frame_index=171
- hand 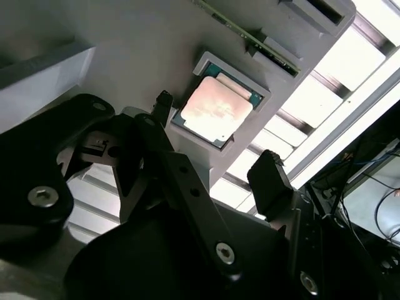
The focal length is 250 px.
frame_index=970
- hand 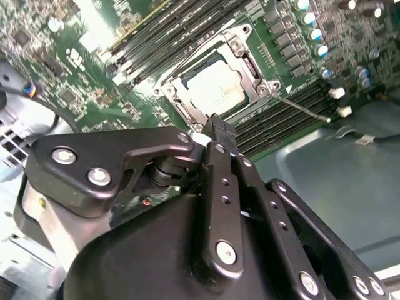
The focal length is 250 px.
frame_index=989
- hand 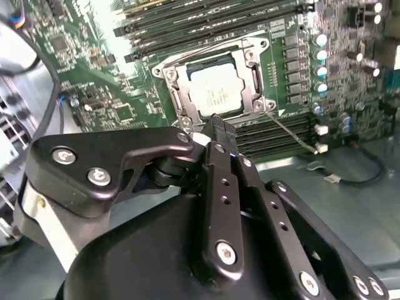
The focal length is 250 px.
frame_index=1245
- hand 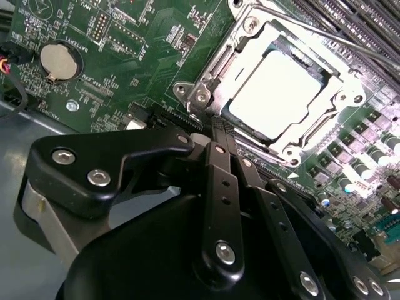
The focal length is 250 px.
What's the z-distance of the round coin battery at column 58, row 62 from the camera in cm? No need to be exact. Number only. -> 14
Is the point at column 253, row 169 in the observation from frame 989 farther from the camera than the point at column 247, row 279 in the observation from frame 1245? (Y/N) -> Y.
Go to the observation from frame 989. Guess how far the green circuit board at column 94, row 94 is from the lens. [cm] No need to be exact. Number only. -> 23
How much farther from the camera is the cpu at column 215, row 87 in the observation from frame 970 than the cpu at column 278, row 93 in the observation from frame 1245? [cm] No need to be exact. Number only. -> 8
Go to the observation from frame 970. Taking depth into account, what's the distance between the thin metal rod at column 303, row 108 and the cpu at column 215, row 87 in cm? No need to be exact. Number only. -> 8
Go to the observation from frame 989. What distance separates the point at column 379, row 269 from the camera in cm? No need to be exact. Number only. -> 15
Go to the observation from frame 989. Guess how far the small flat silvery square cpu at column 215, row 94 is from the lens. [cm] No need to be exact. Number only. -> 22
